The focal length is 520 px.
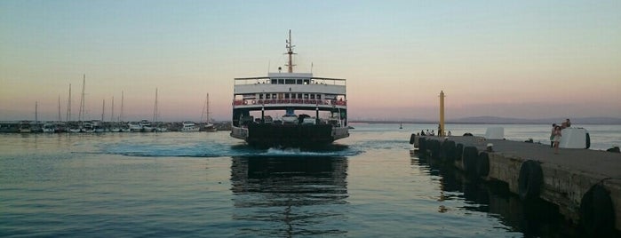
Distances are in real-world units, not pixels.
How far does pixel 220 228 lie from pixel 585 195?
674 cm

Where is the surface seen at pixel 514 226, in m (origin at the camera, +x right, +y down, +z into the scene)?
(4.22, 2.21, 10.65)

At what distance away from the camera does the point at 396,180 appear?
62.1 ft

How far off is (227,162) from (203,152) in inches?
379

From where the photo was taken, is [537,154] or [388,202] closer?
[388,202]

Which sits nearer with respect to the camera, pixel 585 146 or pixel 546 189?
pixel 546 189

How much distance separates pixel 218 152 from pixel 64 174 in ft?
52.2

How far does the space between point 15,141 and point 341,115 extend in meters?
33.8

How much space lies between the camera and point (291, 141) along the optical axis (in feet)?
115

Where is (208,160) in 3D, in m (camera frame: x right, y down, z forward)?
(-5.70, 2.30, 28.80)

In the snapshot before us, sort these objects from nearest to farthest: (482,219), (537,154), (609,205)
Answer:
(609,205), (482,219), (537,154)

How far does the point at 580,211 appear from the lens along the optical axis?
9375mm

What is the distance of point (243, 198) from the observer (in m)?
14.1

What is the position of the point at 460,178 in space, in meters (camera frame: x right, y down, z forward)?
(5.89, 2.32, 20.27)

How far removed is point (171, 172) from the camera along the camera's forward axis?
21.4 meters

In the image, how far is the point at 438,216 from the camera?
11617mm

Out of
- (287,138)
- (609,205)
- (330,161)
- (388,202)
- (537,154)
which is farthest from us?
(287,138)

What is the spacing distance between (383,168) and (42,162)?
56.5 ft

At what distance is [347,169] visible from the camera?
23.4m

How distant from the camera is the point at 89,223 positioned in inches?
417

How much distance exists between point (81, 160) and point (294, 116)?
18148 millimetres

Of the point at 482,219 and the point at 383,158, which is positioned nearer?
the point at 482,219

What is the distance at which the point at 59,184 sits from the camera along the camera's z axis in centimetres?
1748
